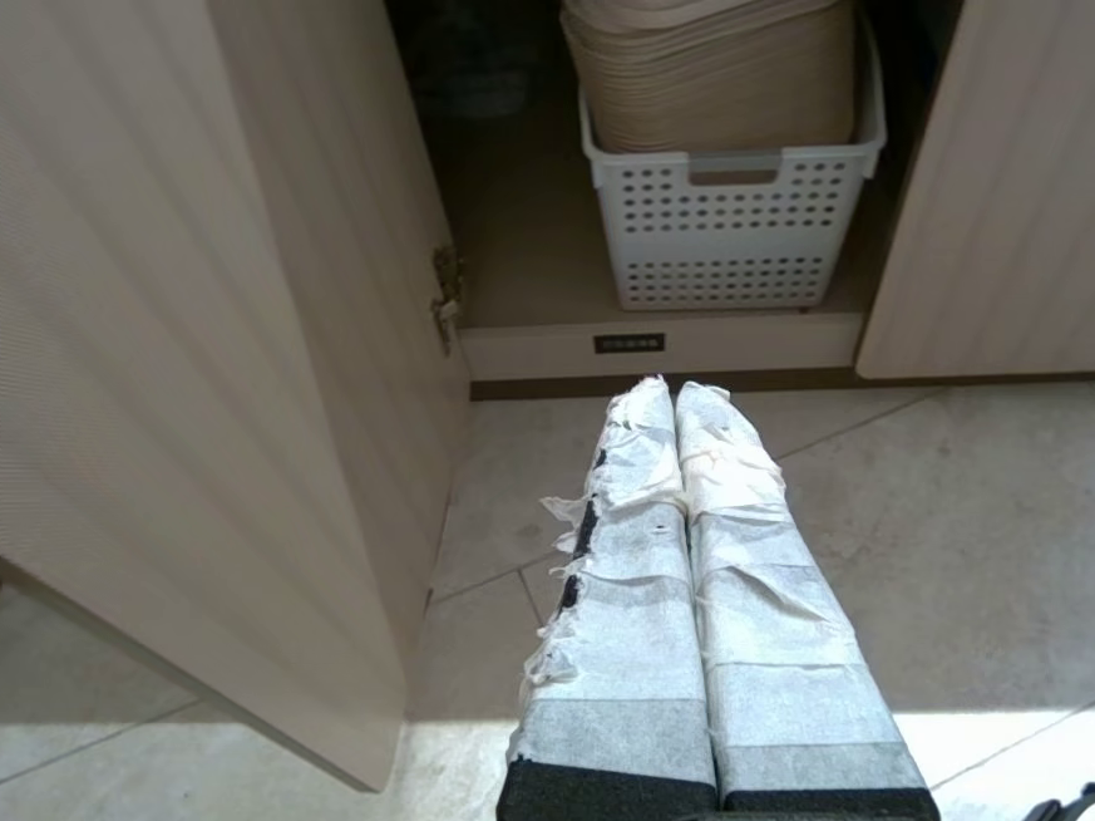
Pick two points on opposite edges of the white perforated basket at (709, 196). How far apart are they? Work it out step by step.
Physical size ≈ 24.0 cm
Edge pixels: (605, 221), (877, 157)
Size in the image = √((877 - 605)² + (221 - 157)²) = 279 px
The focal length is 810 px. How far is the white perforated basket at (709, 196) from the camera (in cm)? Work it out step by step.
Distance from the camera = focal length · physical size / size in the image = 810 · 24.0 / 279 = 69.7 cm
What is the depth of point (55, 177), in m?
0.291
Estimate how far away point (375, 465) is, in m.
0.596
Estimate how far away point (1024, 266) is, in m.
0.689
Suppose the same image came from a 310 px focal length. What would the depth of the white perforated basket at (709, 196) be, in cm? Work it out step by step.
Distance from the camera = focal length · physical size / size in the image = 310 · 24.0 / 279 = 26.7 cm
